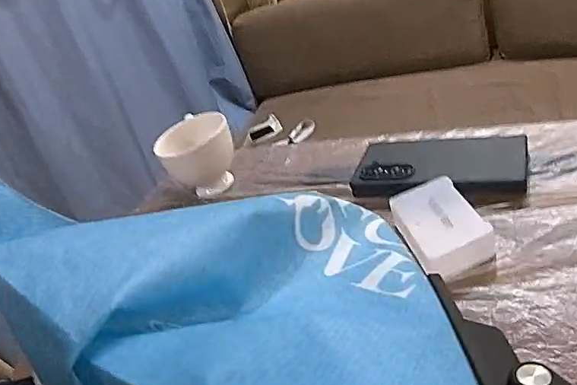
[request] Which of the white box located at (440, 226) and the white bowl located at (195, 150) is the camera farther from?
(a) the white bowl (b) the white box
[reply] a
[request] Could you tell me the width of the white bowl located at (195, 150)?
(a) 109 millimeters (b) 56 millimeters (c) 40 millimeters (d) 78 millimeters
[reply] d
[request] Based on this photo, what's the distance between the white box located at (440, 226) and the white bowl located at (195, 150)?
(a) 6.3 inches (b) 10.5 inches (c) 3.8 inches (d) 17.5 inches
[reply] b
